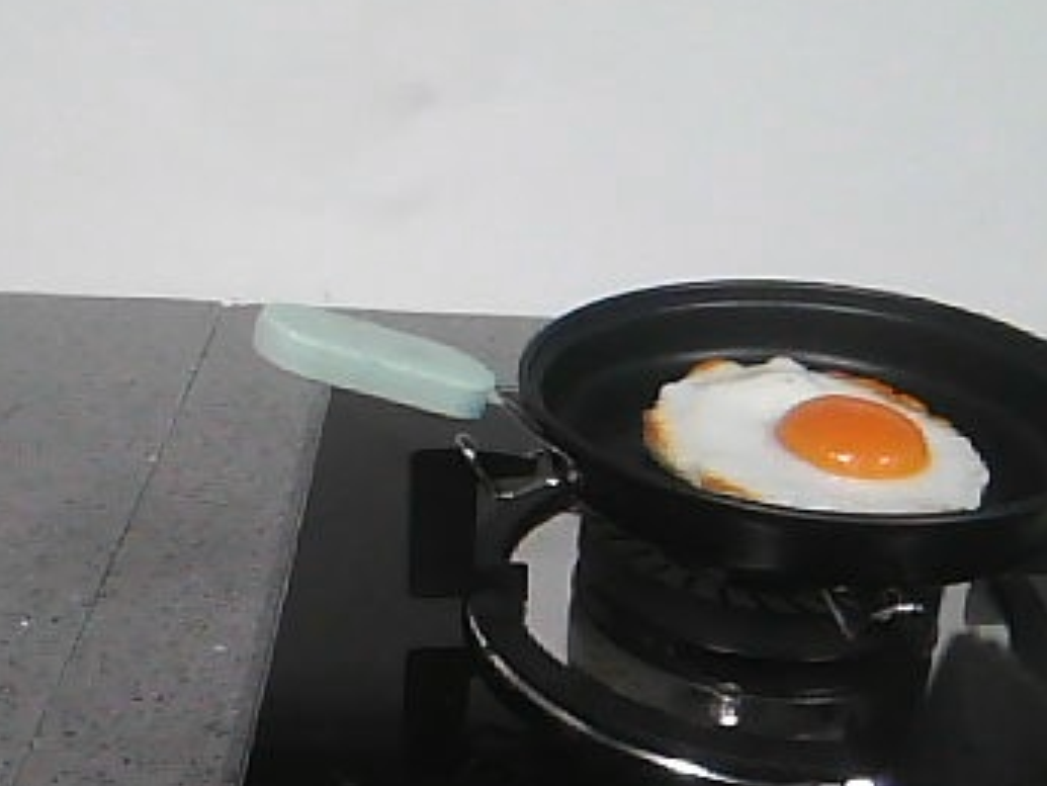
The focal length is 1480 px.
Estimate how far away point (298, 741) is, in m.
0.41
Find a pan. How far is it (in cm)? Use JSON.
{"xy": [1039, 411], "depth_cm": 44.3}
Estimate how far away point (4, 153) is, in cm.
69.5
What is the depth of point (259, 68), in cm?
67.5
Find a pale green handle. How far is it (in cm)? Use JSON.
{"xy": [323, 347], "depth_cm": 36.9}
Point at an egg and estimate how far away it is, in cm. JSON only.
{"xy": [775, 432], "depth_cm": 42.8}
